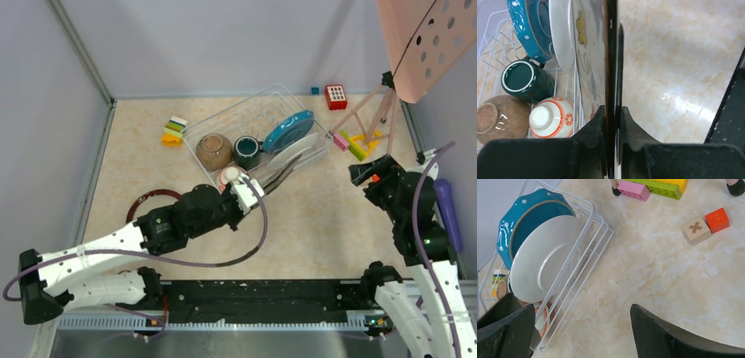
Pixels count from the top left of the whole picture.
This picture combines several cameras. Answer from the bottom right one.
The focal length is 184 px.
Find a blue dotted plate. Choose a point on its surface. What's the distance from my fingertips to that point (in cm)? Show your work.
Where the fingertips would meet: pixel (582, 307), depth: about 14.9 cm
Blue dotted plate: pixel (519, 219), depth: about 32.1 cm
Ahead = object depth - fingertip depth = 32.1 - 14.9 = 17.2 cm
Right of the fingertips: about -11.7 cm
Down from the fingertips: about -13.0 cm
Distance = sqrt(ahead^2 + right^2 + down^2) = sqrt(17.2^2 + (-11.7)^2 + (-13.0)^2) = 24.5 cm
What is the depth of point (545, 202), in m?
0.340
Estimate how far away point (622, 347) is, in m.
0.371
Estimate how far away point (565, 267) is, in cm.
35.5
